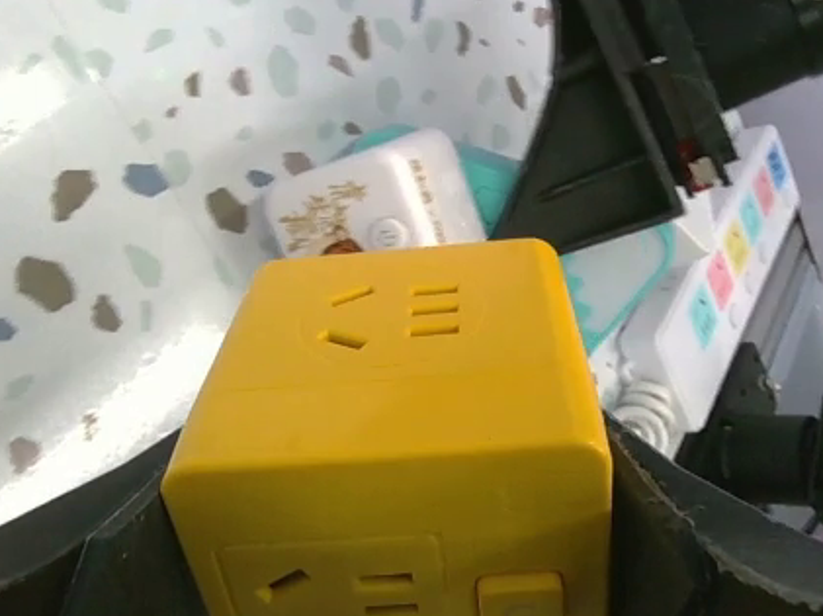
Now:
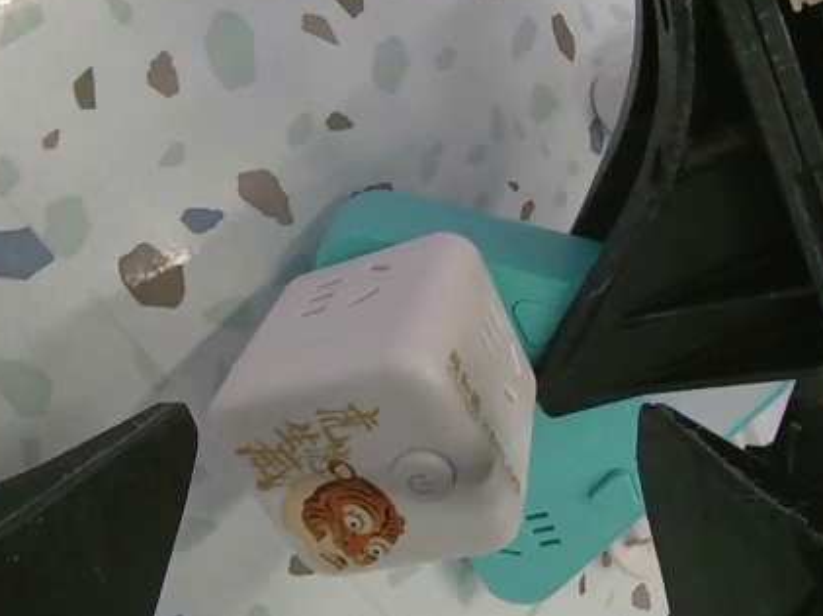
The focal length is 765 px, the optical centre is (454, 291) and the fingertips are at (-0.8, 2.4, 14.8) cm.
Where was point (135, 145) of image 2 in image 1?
[222, 124]
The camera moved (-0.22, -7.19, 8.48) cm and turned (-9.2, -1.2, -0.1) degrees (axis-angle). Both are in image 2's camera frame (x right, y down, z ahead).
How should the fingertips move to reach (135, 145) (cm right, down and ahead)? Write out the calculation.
In image 1: (222, 124)
Lens distortion: small
Corrected for the turn = (222, 124) rotated by (9.2, 1.2, 0.1) degrees = (229, -9)
Shift in y = -9 - 145 = -154 px
Pixels from centre = -9 - 291 = -300 px
Depth = (focal length · move down - pixels from centre · move ahead) / shift = (765 · (-7.19) - (-300) · 8.48) / (-154) = (-5500.35 - (-2544)) / (-154) = -2956.35 / (-154) = 19.2 cm
Right of the camera = (x - centre x) · depth / focal length = (135 - 454) · 19.2 / 765 = -8.0 cm
Down from the camera = (y - centre y) · depth / focal length = (145 - 291) · 19.2 / 765 = -3.7 cm
From the fingertips = (right, down, depth) - fingertips = (-8.0, -3.7, 19.2) - (-0.8, 2.4, 14.8) = (-7.2, -6.1, 4.4) cm
Between the fingers? no
